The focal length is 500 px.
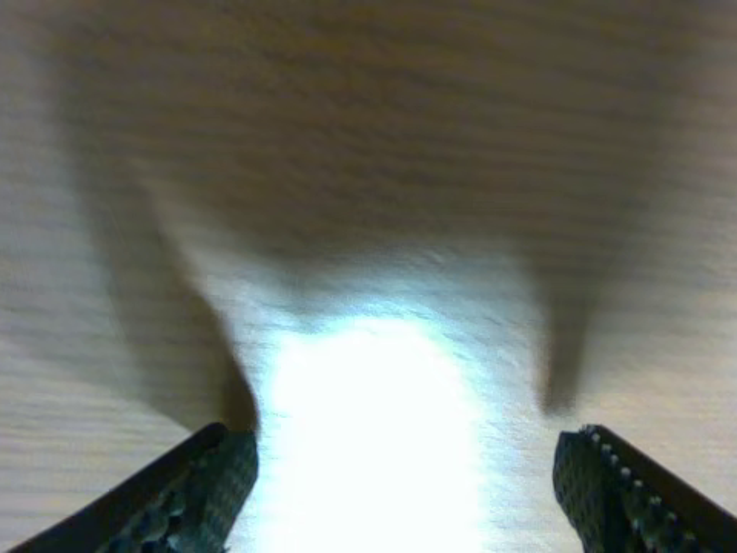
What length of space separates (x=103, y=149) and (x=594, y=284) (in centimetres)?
8.2

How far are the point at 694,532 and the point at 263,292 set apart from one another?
0.069 metres

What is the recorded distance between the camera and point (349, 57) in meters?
0.069

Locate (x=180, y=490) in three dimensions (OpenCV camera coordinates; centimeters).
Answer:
(-2.8, 3.2, 7.6)

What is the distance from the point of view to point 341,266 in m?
0.083

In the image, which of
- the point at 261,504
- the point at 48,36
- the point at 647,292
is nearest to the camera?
the point at 48,36

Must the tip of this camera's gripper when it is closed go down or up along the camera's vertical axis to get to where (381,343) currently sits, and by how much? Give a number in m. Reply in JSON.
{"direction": "up", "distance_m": 0.022}

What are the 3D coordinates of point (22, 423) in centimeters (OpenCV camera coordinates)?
(-6.3, 2.7, 9.5)

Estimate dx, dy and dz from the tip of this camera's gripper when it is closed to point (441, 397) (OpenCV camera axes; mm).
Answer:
(8, -10, 2)

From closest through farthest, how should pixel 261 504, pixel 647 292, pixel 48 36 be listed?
pixel 48 36 < pixel 647 292 < pixel 261 504

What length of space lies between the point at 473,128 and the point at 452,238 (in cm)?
1.8

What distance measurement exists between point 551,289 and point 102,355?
0.079 metres

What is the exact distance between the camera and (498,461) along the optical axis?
106 mm

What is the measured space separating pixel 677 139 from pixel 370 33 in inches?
1.99

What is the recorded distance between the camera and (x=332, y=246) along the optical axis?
0.081 meters

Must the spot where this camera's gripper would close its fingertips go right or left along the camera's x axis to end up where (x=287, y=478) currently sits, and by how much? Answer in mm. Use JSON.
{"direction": "left", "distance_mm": 23}

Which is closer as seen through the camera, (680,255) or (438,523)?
(680,255)

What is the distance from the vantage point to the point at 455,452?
10.4 cm

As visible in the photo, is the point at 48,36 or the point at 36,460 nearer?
the point at 48,36

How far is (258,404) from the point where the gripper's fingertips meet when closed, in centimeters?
2.9

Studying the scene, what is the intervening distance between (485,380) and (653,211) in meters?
0.043

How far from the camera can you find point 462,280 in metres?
0.085

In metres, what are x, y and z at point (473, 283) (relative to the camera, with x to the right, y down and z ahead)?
(0.018, 0.001, 0.086)

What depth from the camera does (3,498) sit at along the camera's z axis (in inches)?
4.06

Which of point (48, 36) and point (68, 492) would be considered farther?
point (68, 492)

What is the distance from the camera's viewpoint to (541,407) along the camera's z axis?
9.9 cm

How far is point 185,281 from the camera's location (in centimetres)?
8.3
